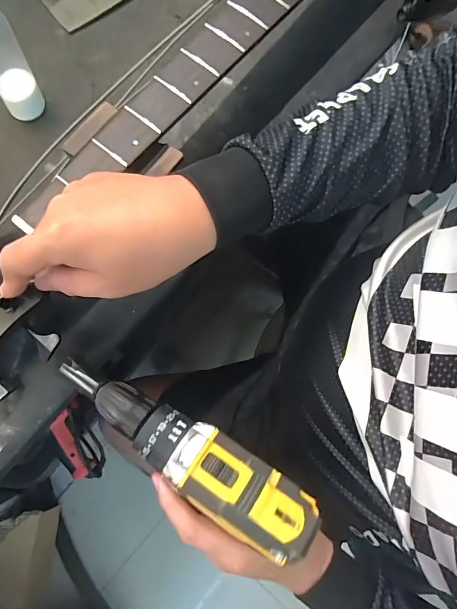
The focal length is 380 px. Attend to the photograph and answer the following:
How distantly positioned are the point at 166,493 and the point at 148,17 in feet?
1.669

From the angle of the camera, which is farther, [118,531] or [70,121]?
[118,531]

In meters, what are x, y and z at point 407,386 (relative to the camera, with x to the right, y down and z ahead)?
(0.132, 0.064, 0.299)

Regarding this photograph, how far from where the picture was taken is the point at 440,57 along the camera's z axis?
32.2cm

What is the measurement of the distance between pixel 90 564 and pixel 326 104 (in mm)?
1121

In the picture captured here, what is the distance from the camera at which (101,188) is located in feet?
0.872

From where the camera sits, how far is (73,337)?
1.133 feet

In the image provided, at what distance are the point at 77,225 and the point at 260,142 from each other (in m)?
0.143

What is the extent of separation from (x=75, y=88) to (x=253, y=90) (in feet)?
0.642

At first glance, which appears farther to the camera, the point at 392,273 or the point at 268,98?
the point at 268,98

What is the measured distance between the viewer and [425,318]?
27.4cm

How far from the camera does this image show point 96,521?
3.195 feet

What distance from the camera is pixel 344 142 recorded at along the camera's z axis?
0.994 feet

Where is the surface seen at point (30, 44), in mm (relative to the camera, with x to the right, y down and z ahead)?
(-226, -290, 432)

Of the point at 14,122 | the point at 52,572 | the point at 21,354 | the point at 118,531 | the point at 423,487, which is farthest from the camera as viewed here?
the point at 118,531

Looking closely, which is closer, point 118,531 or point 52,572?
point 52,572

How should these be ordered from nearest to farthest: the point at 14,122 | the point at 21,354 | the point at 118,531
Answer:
the point at 21,354 → the point at 14,122 → the point at 118,531

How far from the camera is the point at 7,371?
33.2cm

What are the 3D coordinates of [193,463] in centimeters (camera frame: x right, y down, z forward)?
(-2.7, 11.9, 27.5)

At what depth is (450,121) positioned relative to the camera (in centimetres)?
31.6

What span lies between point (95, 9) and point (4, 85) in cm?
15.7

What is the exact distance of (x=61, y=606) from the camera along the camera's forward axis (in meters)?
0.837

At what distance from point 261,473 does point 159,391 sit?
0.327m
